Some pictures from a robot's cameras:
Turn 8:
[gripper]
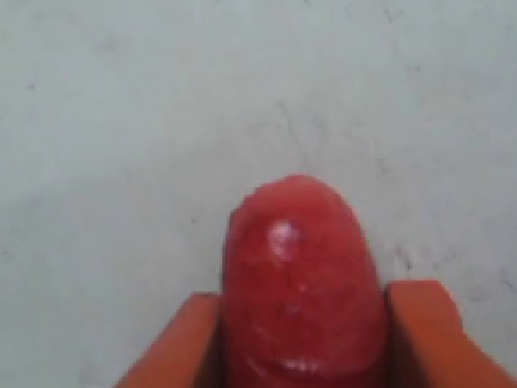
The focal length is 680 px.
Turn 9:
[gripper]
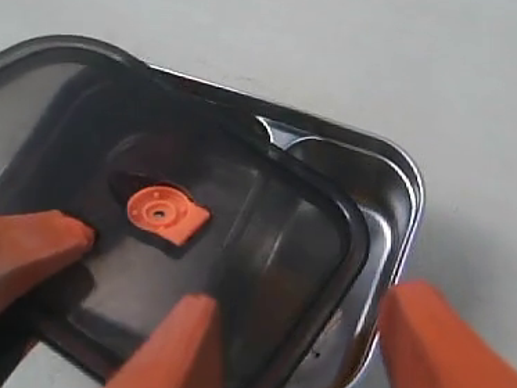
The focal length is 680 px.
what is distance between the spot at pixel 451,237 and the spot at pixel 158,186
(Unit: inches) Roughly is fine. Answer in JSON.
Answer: {"value_in": 8}
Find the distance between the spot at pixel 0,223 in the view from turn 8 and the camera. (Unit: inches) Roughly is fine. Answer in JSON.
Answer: {"value_in": 5}
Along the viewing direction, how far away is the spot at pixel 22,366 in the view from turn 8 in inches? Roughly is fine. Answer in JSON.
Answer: {"value_in": 5}
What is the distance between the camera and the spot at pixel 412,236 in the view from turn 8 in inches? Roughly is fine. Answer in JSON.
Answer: {"value_in": 5}
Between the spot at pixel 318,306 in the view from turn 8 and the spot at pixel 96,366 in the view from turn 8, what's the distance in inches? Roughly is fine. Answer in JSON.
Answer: {"value_in": 2}
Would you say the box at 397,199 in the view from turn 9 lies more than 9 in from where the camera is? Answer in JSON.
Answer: {"value": true}
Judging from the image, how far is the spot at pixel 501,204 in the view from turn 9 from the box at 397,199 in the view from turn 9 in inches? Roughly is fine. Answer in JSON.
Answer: {"value_in": 3}
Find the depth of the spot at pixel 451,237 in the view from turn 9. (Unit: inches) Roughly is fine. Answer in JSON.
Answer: {"value_in": 16}
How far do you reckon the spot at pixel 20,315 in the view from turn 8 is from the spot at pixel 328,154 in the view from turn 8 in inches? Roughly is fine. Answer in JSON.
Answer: {"value_in": 3}
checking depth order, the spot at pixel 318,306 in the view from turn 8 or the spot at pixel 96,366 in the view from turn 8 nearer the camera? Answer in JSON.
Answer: {"value": "spot at pixel 318,306 in the view from turn 8"}
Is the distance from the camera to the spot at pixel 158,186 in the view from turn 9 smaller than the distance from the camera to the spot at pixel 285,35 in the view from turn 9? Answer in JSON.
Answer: {"value": true}
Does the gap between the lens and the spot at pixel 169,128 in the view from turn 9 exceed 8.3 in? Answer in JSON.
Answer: {"value": true}
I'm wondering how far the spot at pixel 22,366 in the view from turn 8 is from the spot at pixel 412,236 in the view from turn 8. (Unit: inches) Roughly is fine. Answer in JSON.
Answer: {"value_in": 3}
